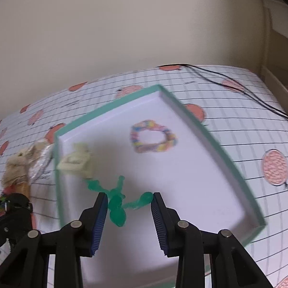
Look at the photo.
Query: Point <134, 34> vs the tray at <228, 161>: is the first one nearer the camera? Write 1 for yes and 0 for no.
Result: 0
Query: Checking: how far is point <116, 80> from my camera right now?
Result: Around 380 mm.
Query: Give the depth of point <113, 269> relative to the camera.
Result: I'd estimate 129 mm.
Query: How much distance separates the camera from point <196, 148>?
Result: 210 mm or so.
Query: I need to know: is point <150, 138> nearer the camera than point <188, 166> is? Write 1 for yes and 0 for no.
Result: 0
